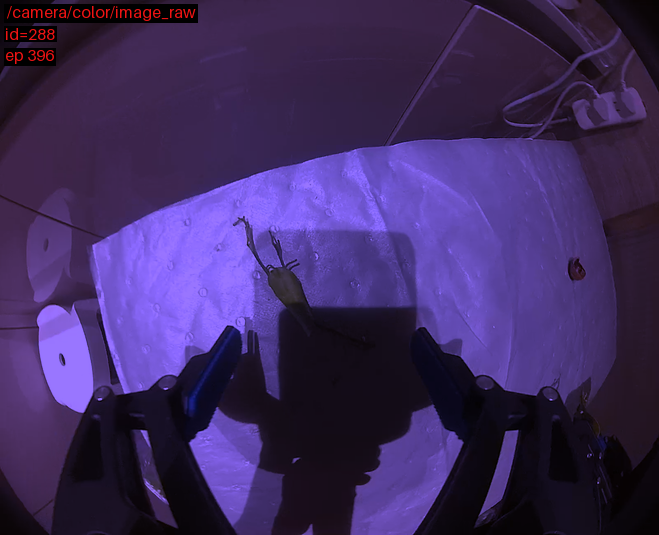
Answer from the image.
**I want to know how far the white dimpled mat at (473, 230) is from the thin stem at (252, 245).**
~14.9 centimetres

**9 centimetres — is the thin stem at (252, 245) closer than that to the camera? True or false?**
false

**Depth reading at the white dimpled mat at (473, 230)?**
~15.8 centimetres

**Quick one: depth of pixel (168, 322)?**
~13.0 centimetres

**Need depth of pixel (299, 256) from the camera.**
~14.3 centimetres

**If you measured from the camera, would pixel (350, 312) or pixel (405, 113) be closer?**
pixel (350, 312)

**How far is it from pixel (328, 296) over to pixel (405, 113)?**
~24.1 centimetres

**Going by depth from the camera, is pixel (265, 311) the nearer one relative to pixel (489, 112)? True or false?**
true

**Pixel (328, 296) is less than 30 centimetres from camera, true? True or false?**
true

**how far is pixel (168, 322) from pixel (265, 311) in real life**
~6.2 centimetres

